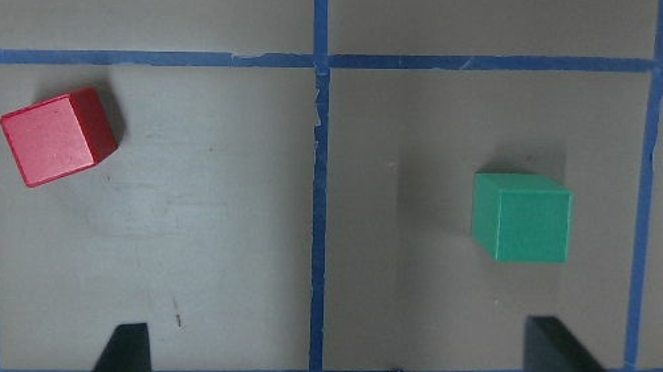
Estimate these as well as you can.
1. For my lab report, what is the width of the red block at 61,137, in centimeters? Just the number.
6.2
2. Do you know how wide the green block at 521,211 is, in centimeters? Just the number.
6.5
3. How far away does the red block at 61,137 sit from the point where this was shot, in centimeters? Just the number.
38.2
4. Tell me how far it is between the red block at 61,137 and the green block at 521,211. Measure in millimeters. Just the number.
297
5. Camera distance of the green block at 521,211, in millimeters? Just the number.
399
